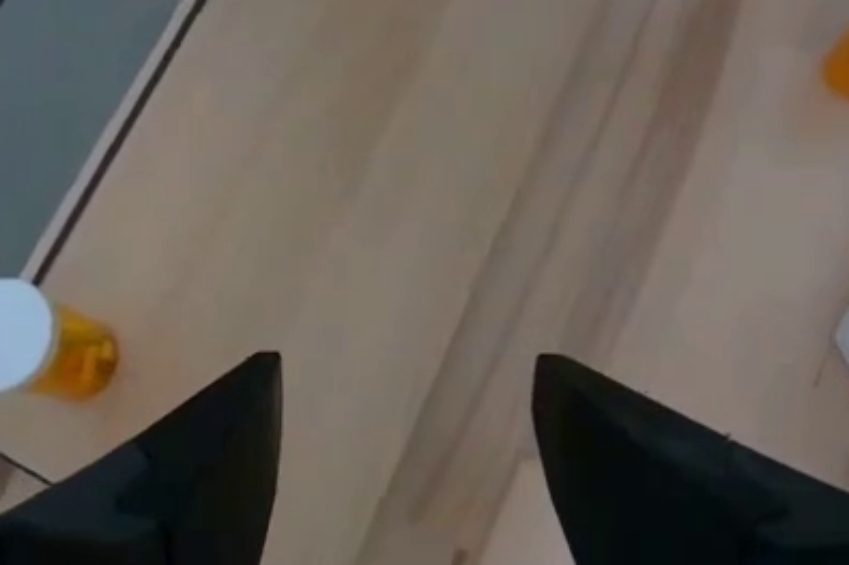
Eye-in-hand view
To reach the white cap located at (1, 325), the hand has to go left.
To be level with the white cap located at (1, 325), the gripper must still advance 15 cm.
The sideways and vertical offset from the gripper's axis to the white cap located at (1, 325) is 15 cm to the left and 6 cm down.
